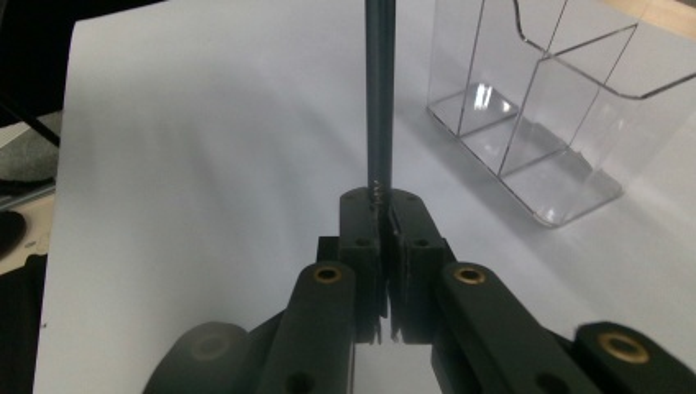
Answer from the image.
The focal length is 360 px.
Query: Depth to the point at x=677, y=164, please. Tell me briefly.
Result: Roughly 8.4 inches from the viewpoint.
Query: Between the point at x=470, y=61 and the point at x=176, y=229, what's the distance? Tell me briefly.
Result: Around 7.8 inches.
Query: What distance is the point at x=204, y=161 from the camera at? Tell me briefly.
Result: 10.0 inches.
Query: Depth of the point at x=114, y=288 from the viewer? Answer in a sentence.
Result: The camera is 7.7 inches from the point at x=114, y=288.
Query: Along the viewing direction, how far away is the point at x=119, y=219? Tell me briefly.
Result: Roughly 8.9 inches from the viewpoint.
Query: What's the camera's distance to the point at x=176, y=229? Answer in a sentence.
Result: It's 8.5 inches away.
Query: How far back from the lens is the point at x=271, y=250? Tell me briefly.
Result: Somewhere near 7.9 inches.
